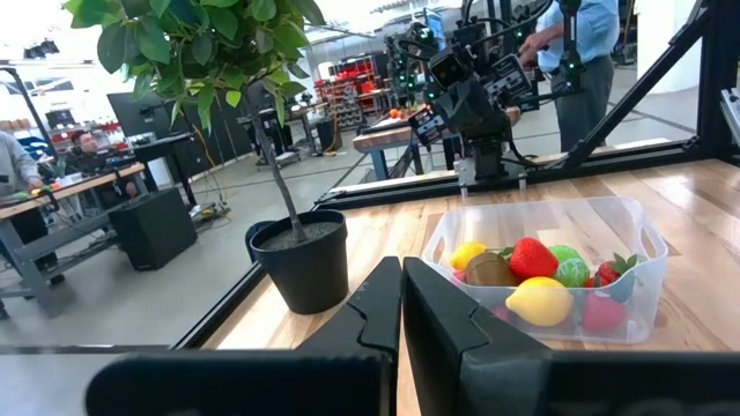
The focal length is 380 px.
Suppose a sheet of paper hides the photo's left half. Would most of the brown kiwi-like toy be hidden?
no
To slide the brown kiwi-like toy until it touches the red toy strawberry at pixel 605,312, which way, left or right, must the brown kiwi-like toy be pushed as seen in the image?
right
